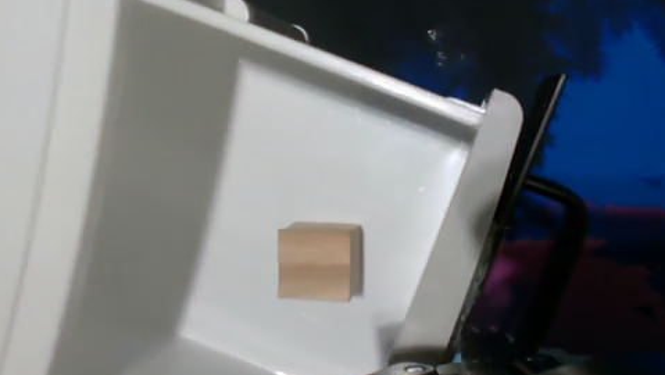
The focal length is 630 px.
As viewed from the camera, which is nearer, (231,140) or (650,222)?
(231,140)

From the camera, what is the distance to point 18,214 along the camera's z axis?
0.22 metres

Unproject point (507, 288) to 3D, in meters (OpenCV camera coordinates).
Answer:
(0.106, 0.061, 0.372)

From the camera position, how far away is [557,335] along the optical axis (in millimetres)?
368

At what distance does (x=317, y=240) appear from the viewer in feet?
0.95

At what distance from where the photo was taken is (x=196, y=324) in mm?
324

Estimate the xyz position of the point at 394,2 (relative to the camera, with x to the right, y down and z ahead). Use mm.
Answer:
(37, -109, 370)

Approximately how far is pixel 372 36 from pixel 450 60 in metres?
0.05

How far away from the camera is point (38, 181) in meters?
0.22

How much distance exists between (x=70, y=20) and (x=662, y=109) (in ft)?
0.98

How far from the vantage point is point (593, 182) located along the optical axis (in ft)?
1.16

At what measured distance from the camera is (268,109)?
0.987 feet

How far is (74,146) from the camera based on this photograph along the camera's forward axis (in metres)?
0.21

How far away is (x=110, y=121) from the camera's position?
214 mm

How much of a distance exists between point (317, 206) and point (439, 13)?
14.2cm

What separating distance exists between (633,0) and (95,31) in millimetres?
279

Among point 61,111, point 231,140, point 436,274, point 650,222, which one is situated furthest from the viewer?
point 650,222

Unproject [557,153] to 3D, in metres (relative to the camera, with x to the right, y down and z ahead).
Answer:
(0.130, -0.020, 0.356)

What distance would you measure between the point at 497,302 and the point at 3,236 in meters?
0.27

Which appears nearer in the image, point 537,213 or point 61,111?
point 61,111

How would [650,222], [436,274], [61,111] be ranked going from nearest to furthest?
[436,274] → [61,111] → [650,222]

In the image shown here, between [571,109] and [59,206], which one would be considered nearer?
[59,206]

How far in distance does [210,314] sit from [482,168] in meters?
0.19
